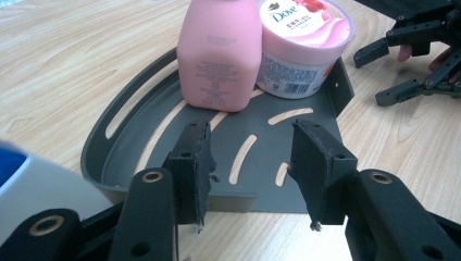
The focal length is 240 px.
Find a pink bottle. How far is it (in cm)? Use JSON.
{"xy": [221, 32], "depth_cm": 16.8}
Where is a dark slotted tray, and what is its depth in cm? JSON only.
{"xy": [112, 154], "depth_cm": 20.4}
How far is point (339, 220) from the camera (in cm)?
8.0
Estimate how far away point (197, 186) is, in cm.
7.9
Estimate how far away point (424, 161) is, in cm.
23.9
